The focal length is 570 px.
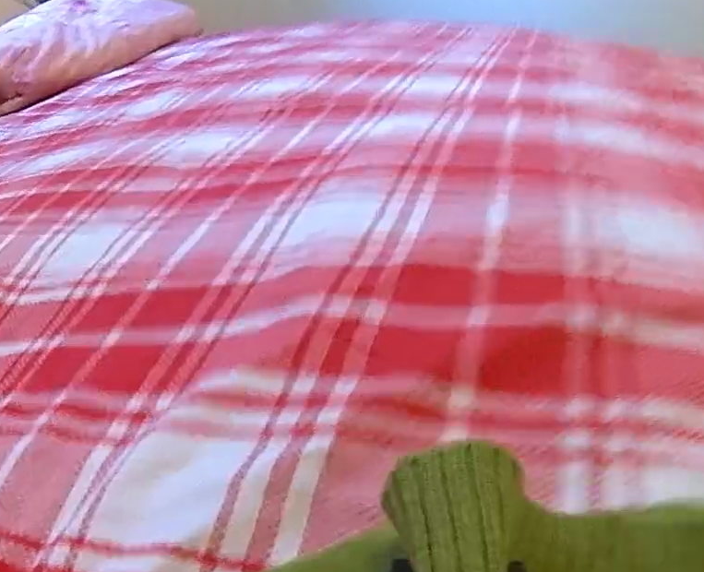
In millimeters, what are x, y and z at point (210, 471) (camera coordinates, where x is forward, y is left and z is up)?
(169, 46, -57)

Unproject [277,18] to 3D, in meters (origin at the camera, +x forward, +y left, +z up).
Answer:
(1.991, 0.316, 1.038)

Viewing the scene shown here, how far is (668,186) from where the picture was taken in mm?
326

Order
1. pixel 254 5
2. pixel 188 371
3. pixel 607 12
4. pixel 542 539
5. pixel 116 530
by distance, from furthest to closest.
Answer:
pixel 254 5
pixel 607 12
pixel 188 371
pixel 116 530
pixel 542 539

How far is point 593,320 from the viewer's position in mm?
212

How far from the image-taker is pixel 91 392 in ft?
0.715

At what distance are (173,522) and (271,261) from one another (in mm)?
147

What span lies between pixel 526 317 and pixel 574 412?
1.96 inches

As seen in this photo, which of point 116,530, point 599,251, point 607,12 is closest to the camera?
point 116,530

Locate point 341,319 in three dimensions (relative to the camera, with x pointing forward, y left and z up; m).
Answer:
(0.225, 0.004, -0.013)

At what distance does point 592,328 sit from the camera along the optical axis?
0.681ft

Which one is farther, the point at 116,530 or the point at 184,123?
the point at 184,123

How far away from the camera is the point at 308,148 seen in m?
0.417

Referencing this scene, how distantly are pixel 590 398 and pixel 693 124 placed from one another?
447 millimetres

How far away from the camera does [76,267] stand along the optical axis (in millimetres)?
317

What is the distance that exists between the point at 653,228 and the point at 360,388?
7.49 inches

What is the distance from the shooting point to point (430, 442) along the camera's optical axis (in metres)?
0.170

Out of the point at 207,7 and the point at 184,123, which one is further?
the point at 207,7

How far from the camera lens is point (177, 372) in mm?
217

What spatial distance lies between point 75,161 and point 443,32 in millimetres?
686

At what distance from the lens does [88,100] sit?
75.7cm

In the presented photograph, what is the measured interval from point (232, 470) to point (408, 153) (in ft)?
0.874

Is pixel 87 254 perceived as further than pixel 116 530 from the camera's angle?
Yes
